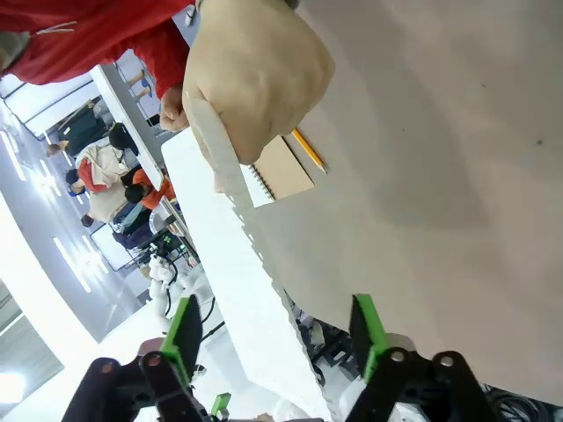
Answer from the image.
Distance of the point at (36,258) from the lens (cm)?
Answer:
310 centimetres
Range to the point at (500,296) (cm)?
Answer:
26 centimetres
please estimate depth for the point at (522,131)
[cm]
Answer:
16 centimetres
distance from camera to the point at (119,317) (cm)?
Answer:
443 centimetres
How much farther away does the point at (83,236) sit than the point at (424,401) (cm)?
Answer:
464 centimetres
